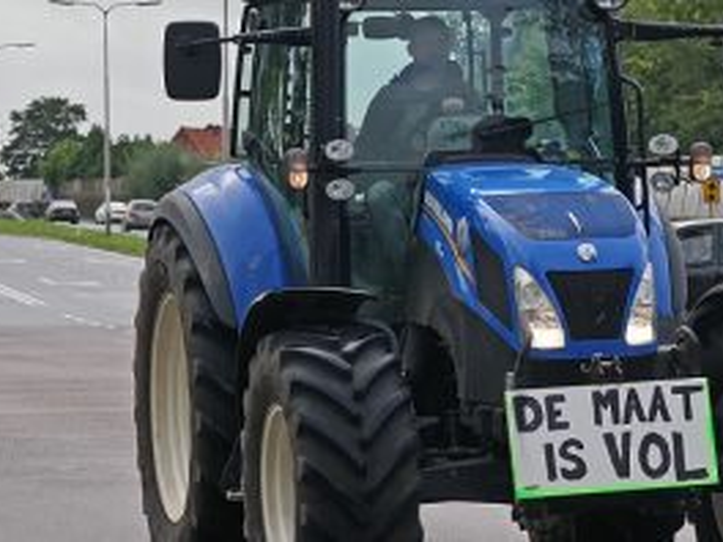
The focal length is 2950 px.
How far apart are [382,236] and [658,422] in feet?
5.27

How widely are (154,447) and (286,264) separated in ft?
4.78

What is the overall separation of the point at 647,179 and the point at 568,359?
1.41 metres

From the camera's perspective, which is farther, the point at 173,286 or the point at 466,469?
the point at 173,286

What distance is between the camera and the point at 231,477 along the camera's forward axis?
398 inches

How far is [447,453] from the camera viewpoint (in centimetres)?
914

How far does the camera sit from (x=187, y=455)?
438 inches

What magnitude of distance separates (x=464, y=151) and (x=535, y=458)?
4.88 feet

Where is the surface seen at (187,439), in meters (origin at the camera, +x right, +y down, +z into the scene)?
(-0.65, 0.63, 11.13)

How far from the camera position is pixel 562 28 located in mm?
10115

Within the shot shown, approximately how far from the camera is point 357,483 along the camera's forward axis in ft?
27.8

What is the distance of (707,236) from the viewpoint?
29.9 meters

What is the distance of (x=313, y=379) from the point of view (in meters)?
8.64

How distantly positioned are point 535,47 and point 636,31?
0.42 meters

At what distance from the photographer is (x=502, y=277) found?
8.81m

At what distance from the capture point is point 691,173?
9.81 m

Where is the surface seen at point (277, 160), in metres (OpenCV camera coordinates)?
(-0.30, -0.40, 10.65)

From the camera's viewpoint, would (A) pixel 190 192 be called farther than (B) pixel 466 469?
Yes

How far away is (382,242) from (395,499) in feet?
5.17

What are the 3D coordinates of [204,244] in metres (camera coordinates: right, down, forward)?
(-0.56, -0.09, 10.56)
